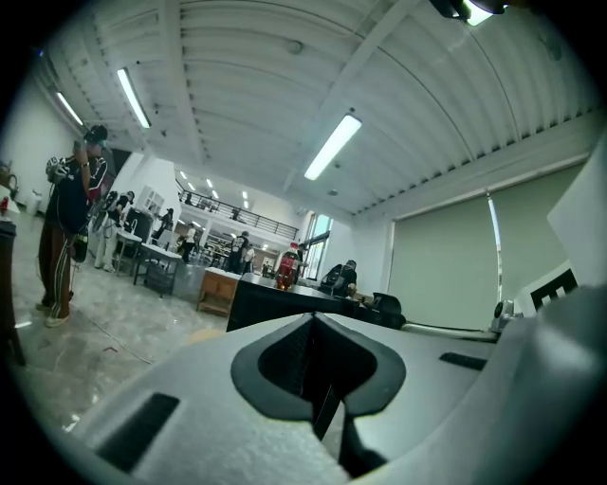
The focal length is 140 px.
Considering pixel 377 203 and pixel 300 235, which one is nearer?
pixel 377 203

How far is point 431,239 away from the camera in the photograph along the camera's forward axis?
1891mm

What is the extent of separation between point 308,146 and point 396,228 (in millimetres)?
2187

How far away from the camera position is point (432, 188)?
1.71m

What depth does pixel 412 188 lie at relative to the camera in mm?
2056

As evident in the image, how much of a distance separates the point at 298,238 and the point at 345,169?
307.2 cm

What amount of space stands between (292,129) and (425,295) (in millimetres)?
3090

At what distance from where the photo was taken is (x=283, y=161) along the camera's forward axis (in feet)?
7.56

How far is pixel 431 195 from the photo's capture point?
177.0 cm

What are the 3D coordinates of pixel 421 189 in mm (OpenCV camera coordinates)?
(1851, -846, 1881)

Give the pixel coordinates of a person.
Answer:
(67, 227)

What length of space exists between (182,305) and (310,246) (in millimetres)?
4005

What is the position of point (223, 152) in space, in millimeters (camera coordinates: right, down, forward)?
(-1618, -1729, 2278)

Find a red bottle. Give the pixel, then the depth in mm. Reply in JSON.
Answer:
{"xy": [285, 267], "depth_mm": 461}

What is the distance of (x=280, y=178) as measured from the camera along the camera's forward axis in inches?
111.10

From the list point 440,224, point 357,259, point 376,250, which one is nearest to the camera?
point 440,224

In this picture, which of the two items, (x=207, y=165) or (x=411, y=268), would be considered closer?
(x=411, y=268)

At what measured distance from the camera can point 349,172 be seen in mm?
2195

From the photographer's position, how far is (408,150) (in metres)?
1.43
